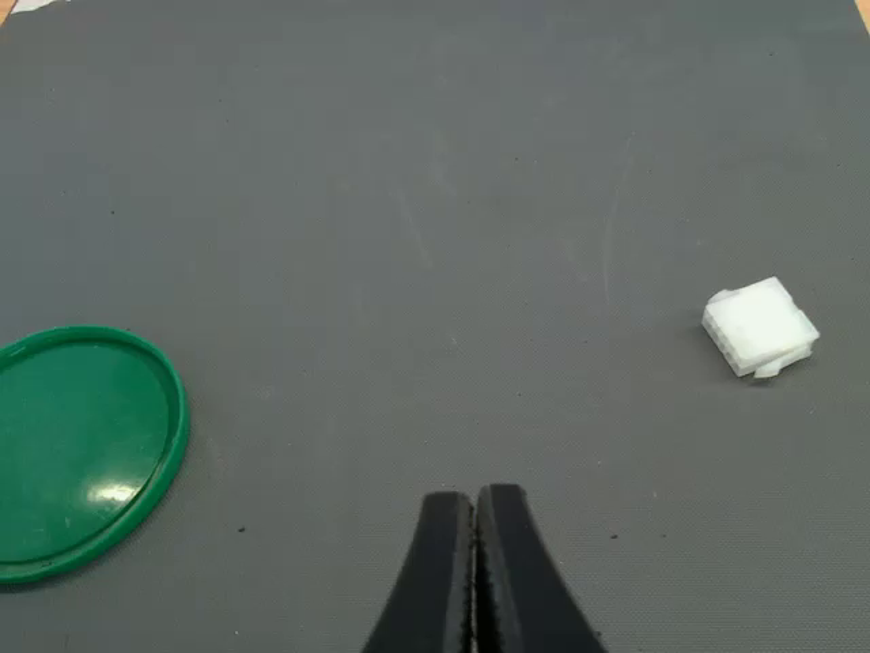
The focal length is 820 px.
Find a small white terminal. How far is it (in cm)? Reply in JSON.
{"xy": [760, 327], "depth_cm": 24.8}
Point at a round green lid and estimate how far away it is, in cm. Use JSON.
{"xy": [75, 446], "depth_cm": 25.8}
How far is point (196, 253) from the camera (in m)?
0.31
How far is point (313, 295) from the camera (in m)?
0.29
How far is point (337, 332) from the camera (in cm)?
27.9
